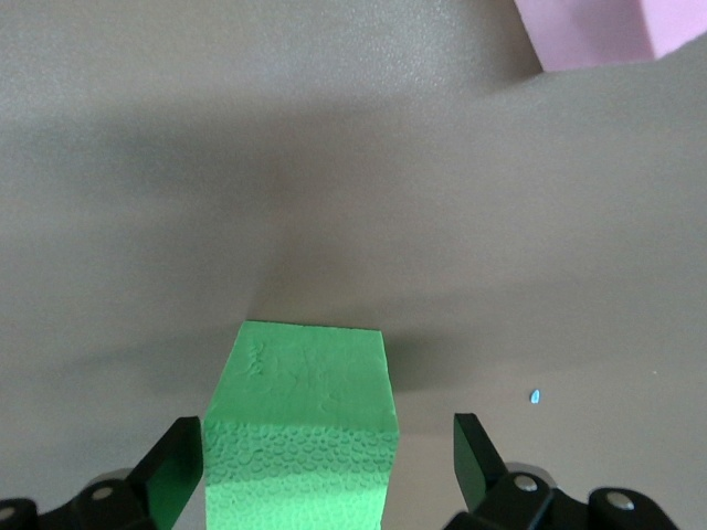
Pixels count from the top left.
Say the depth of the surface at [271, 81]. I'd estimate 145 mm.
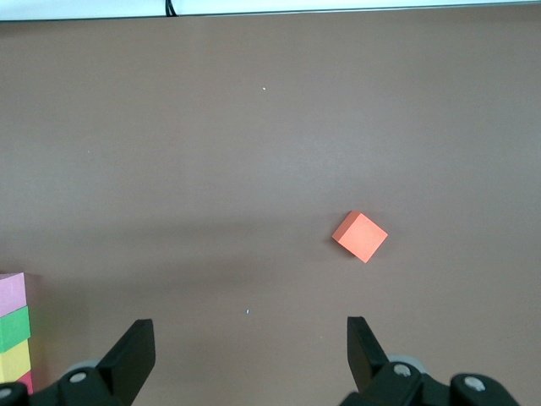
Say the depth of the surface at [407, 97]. I'd estimate 589 mm.
